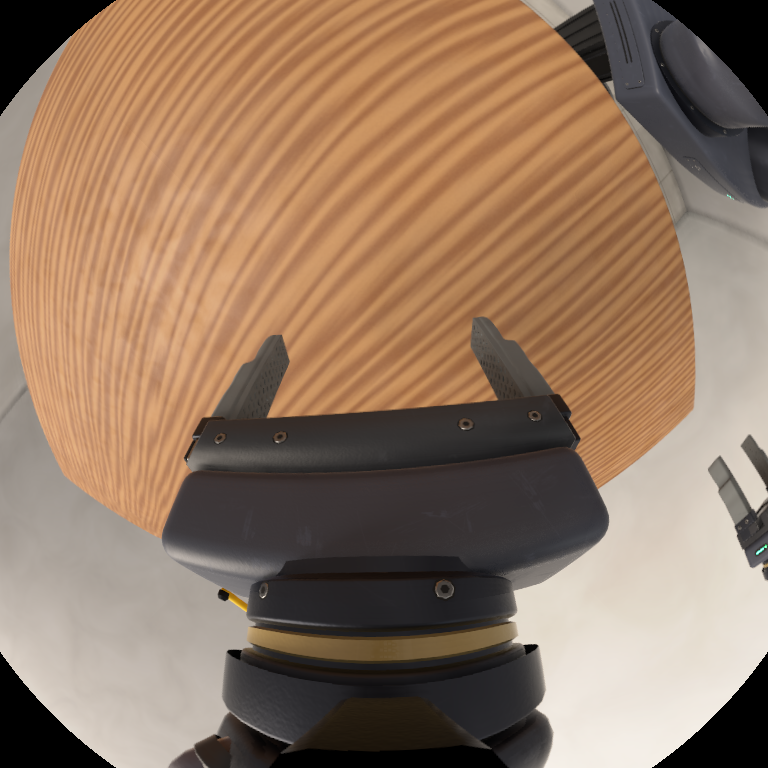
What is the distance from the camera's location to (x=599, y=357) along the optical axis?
0.851ft

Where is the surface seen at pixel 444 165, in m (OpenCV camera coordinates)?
(0.043, -0.156, 0.157)

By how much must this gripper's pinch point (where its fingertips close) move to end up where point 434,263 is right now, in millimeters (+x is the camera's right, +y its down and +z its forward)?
(43, -68, 42)

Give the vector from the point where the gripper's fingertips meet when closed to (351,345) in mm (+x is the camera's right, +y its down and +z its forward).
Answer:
(-25, -8, 86)

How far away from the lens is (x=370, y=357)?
0.840 feet

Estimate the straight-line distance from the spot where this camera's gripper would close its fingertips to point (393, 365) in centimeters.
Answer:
10.1

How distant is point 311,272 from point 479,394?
0.203 m

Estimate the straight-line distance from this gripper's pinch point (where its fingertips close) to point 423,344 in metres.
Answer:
0.096

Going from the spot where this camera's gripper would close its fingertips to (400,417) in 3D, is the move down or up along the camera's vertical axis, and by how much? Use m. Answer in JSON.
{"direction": "down", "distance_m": 0.035}

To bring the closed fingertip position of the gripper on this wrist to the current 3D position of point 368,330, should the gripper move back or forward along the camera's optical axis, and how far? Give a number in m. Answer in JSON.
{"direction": "forward", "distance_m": 0.078}

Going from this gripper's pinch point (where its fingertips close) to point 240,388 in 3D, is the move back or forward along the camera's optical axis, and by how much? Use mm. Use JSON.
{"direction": "back", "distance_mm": 47}

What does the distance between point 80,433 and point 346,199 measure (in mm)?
666

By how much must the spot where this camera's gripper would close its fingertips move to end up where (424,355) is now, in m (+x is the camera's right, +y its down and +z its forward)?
(0.041, 0.000, 0.094)

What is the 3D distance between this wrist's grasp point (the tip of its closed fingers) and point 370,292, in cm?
7.4

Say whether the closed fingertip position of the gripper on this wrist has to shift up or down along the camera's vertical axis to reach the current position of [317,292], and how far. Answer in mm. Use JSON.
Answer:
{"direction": "up", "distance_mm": 48}

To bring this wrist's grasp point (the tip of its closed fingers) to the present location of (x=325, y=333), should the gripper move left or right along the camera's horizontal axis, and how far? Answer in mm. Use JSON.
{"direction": "left", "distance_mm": 47}

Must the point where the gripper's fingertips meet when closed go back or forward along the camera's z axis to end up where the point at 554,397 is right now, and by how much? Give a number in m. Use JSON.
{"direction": "back", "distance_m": 0.070}

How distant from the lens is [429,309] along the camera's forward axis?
0.749 ft

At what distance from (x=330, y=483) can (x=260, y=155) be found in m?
0.221

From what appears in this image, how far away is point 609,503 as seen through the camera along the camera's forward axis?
64.9 cm
